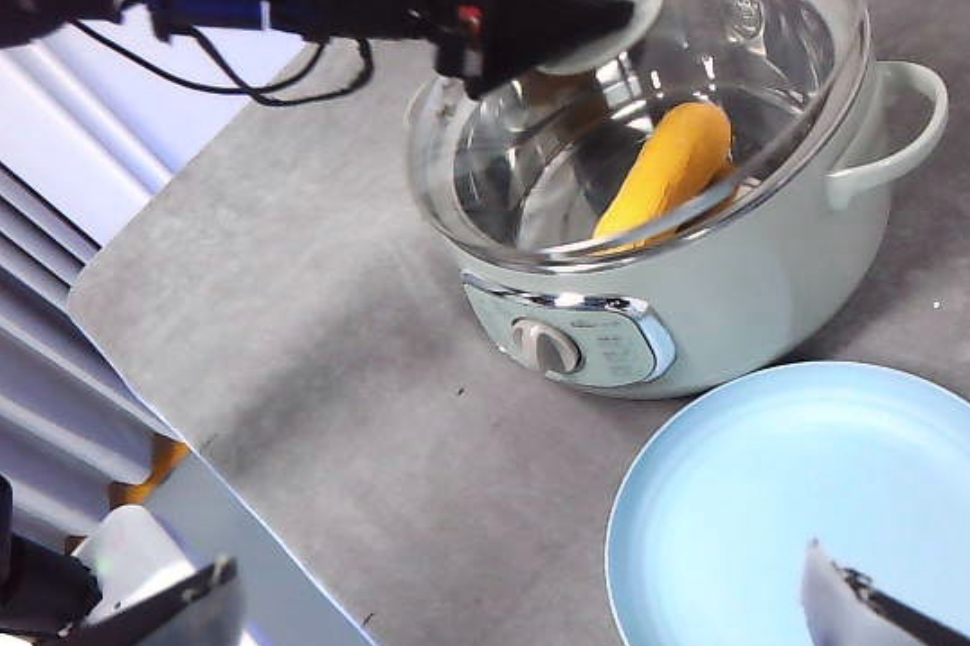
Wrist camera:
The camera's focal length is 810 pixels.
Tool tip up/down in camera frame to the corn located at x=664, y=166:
Up
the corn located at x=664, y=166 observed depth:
18 inches
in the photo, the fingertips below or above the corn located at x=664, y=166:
Below
